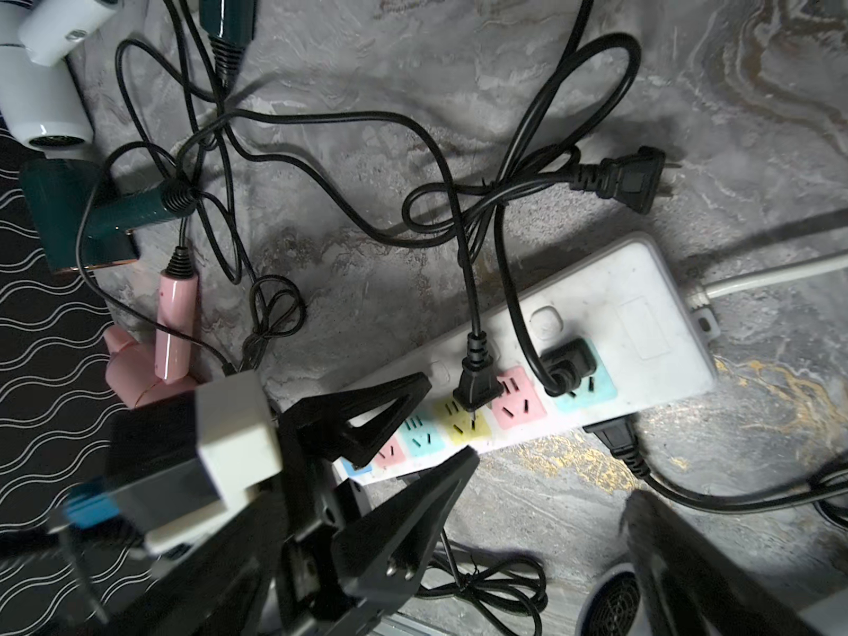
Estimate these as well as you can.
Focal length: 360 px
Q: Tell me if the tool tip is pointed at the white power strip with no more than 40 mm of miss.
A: No.
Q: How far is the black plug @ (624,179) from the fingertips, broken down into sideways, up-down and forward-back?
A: I'd say 75 mm to the right, 65 mm up and 110 mm forward.
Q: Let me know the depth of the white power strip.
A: 178 mm, roughly.
